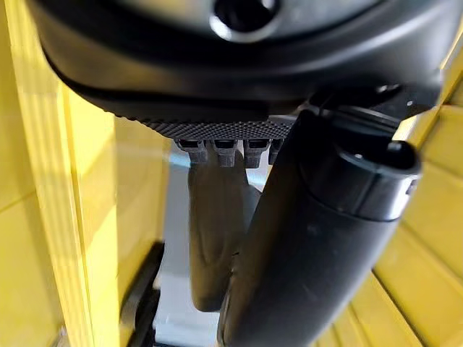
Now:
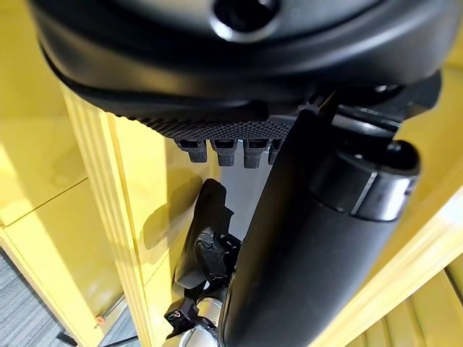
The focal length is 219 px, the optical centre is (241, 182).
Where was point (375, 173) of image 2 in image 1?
on the gripper
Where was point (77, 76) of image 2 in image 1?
on the gripper
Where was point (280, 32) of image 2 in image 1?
on the gripper
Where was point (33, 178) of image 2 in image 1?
out of view
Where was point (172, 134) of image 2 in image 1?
on the gripper
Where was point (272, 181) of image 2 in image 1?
on the gripper
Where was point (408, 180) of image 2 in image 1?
on the gripper
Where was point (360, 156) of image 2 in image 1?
on the gripper
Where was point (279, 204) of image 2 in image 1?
on the gripper
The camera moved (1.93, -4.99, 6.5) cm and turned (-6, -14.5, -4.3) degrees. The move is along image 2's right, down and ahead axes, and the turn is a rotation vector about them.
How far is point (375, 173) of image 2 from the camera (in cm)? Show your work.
Match in image 1: it moves with the camera, so can't triangulate
Estimated depth ≈ 5.1 cm
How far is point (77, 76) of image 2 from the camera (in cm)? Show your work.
Match in image 1: it moves with the camera, so can't triangulate
Estimated depth ≈ 5.7 cm
